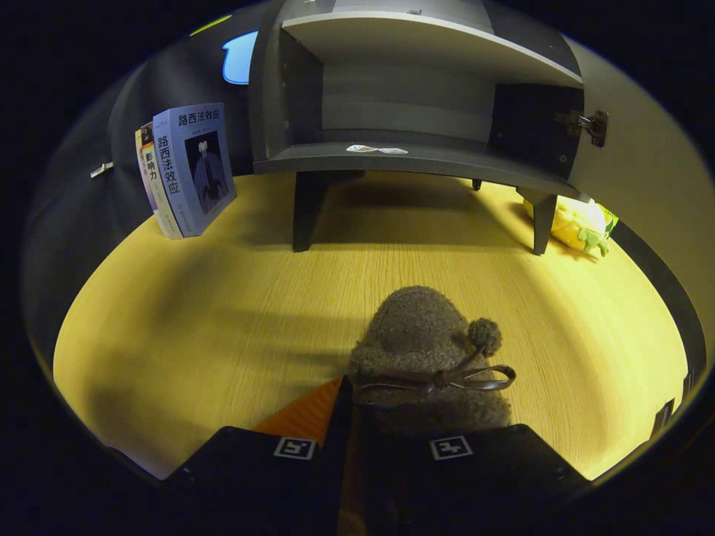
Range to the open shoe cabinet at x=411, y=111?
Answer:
37.8 cm
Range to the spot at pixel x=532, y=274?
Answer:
24.5 cm
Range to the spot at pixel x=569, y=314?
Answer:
19.0 cm
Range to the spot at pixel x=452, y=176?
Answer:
19.7 cm
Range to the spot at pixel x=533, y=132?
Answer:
24.0 cm
